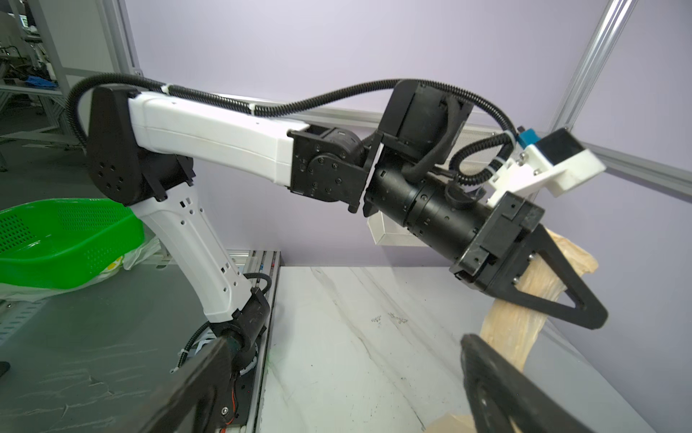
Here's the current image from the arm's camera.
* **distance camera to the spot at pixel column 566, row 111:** 24.2 inches
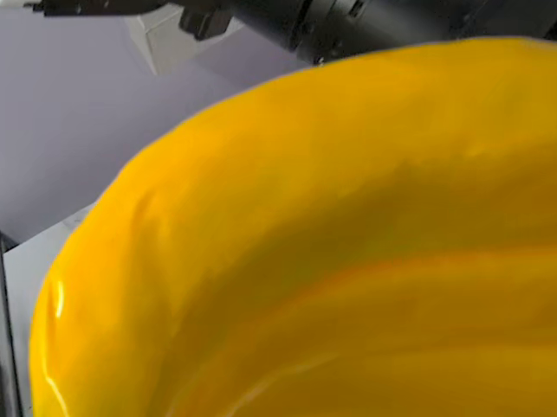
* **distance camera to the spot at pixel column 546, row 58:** 4.6 inches
